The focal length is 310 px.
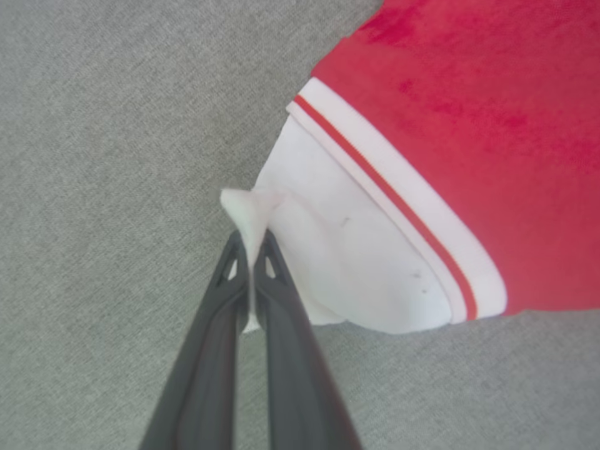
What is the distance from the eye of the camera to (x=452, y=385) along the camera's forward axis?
14.7 centimetres

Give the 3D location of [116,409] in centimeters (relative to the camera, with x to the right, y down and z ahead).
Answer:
(-8.9, 9.1, 14.0)

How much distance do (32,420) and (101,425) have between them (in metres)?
0.040

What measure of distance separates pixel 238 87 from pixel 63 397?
17.6cm

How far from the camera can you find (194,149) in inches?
5.35

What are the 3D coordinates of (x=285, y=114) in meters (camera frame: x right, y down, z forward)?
(-0.007, -0.050, 0.136)

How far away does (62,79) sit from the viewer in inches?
5.37

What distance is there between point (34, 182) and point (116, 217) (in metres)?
0.049

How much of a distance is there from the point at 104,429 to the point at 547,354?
0.704 ft

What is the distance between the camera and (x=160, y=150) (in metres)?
0.136

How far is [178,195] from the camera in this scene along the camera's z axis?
136mm

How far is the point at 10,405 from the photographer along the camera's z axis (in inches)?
5.49

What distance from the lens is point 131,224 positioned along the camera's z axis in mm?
137

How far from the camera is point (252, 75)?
5.34 inches

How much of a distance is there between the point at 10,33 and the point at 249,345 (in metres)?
0.206

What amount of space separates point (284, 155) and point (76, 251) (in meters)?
0.111

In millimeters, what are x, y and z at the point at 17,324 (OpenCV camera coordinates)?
(-143, 51, 138)

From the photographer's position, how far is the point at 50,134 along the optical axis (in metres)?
0.136
